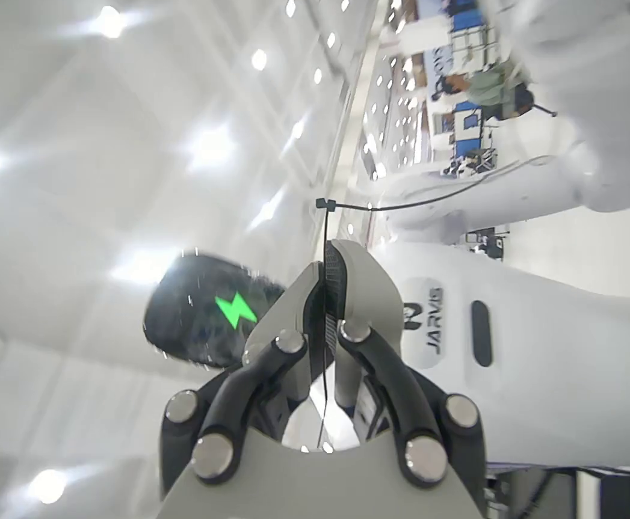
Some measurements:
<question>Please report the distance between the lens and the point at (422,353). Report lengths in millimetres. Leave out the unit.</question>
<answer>289</answer>
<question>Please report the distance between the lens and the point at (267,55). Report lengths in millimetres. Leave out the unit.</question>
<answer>3989</answer>
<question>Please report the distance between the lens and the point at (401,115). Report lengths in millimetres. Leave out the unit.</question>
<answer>5805</answer>
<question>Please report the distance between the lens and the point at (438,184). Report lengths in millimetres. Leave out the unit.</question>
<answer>471</answer>
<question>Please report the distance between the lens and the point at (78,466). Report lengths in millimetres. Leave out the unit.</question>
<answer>3099</answer>
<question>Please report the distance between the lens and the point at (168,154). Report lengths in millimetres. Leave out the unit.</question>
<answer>3252</answer>
